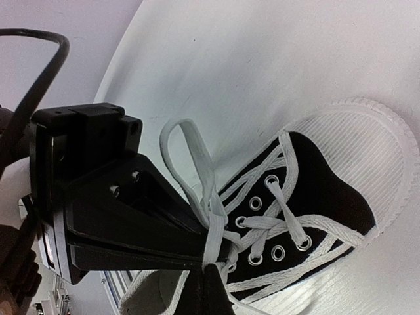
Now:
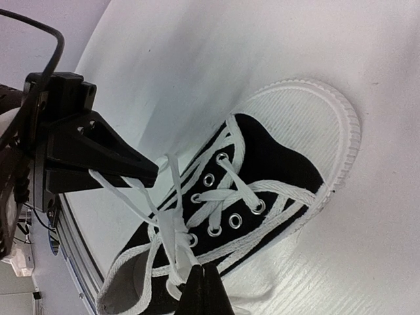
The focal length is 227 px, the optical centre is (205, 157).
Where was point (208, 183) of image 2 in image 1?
[254, 207]
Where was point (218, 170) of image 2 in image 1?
[266, 194]
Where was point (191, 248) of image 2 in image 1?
[228, 273]
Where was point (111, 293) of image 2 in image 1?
[135, 298]
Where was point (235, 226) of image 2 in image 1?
[277, 259]
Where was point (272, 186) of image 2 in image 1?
[321, 223]
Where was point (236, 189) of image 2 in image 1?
[283, 220]
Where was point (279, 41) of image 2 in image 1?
[340, 49]
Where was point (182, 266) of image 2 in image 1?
hidden
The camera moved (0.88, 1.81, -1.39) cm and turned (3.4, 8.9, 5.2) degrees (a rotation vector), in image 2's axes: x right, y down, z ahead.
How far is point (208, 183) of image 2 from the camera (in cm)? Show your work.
Same point in image 1: (254, 207)
Lens distortion: small
Corrected for the turn = (254, 207) rotated by (-3.4, -8.9, -5.2) degrees = (223, 217)
Disparity in y = 217 - 183 = 34 px
Pixels from centre = 217 - 157 = 60 px
Depth = (focal length · move down - pixels from centre · move ahead) / disparity = (227 · 1.81 - 60 · (-1.39)) / 34 = (410.87 - (-83.4)) / 34 = 494.27 / 34 = 14.5 cm
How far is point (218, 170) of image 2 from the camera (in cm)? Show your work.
Same point in image 1: (266, 194)
Lens distortion: small
Corrected for the turn = (266, 194) rotated by (-3.4, -8.9, -5.2) degrees = (234, 203)
Disparity in y = 203 - 170 = 33 px
Pixels from centre = 203 - 157 = 46 px
Depth = (focal length · move down - pixels from centre · move ahead) / disparity = (227 · 1.81 - 46 · (-1.39)) / 33 = (410.87 - (-63.94)) / 33 = 474.81 / 33 = 14.4 cm
